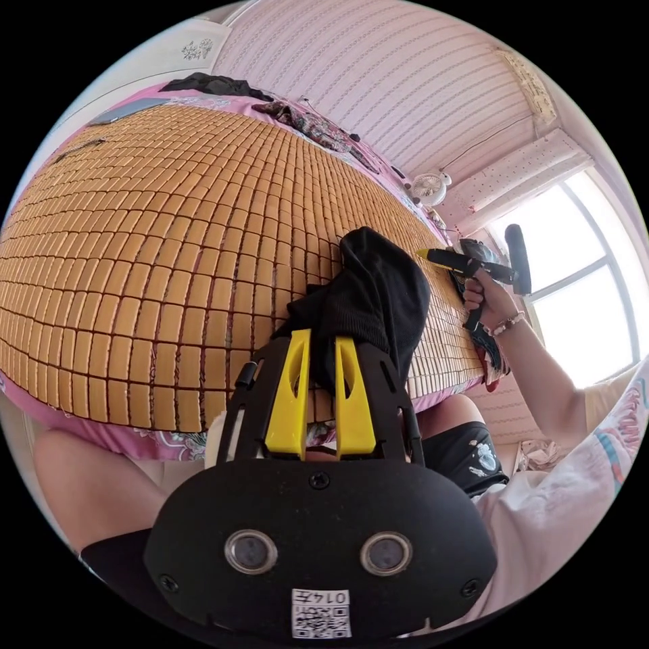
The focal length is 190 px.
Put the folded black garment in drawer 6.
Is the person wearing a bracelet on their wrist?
Yes, there is a beaded bracelet on the person's wrist.
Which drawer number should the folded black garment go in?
The folded black garment should go in drawer 6.
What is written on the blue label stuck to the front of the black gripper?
The label on the gripper is white, not blue, and it has a QR code and the marking 014 on it.
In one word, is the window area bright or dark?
Bright
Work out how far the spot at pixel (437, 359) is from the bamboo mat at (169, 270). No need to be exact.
55 cm.
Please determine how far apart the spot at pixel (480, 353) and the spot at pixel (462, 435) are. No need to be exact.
57 cm.
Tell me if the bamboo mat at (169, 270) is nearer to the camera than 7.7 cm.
Nope.
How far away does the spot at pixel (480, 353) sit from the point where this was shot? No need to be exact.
71 cm.
